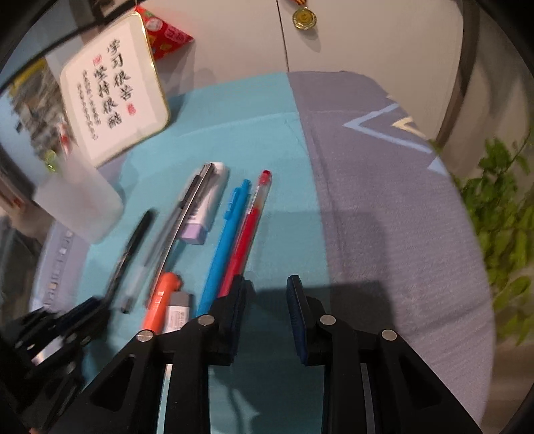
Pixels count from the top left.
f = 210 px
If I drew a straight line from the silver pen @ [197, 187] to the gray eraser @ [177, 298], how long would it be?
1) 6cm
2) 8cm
2
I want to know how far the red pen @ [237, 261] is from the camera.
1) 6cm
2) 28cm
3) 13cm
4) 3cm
3
